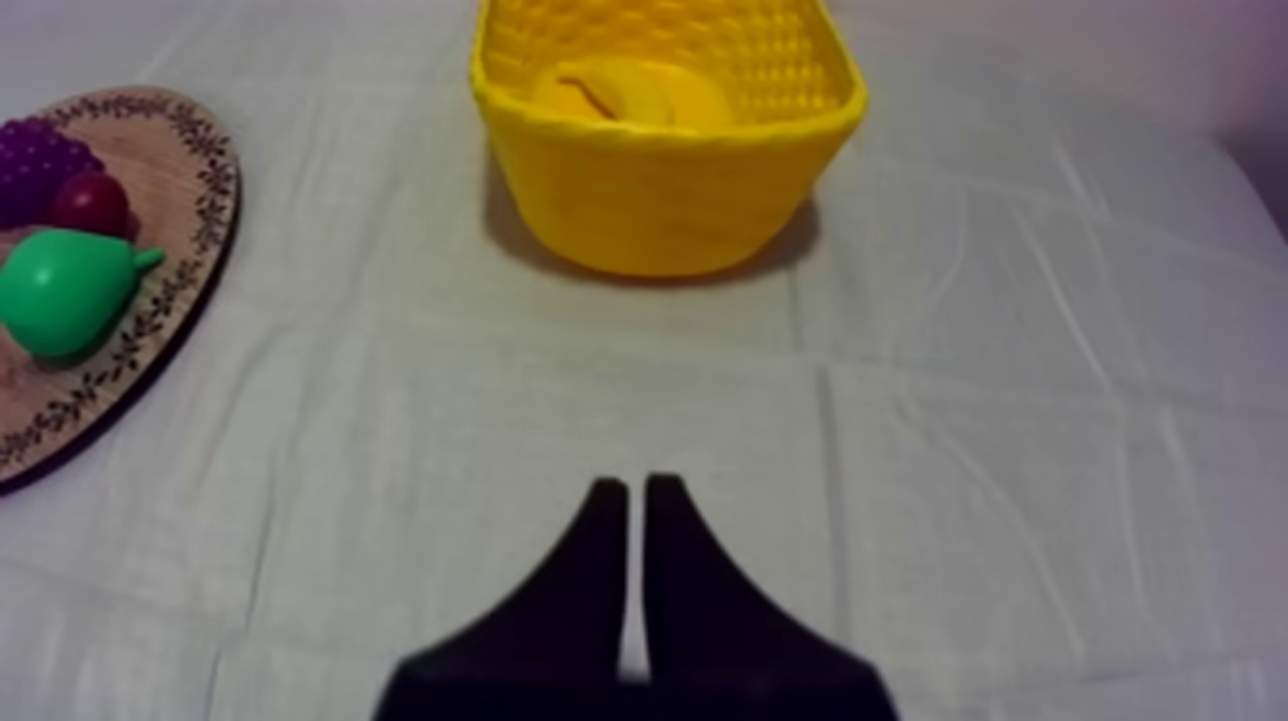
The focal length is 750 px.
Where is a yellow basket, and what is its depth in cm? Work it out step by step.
Pixel: (664, 181)
Opposite edges: (489, 139), (846, 139)
Size in the image = 846 - 489 = 357 px
Physical size ~ 15.2 cm
Depth = focal length * physical size / size in the image = 750 * 15.2 / 357 = 31.9 cm
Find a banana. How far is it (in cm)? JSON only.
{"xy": [633, 91], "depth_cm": 44.6}
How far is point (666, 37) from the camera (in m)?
0.454
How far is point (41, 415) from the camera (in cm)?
26.0
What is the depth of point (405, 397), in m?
0.309
